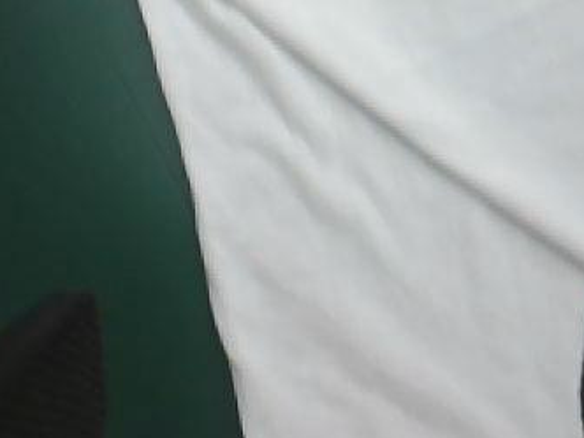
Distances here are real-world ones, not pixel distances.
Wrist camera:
dist point <570, 285> to point <474, 175>?
Just about 0.058 metres.
Find the depth of point <6, 206>.
That's 0.343 metres.
Tell me how far into the scene point <553, 412> sits, measured from the camera.
It's 0.340 metres away.
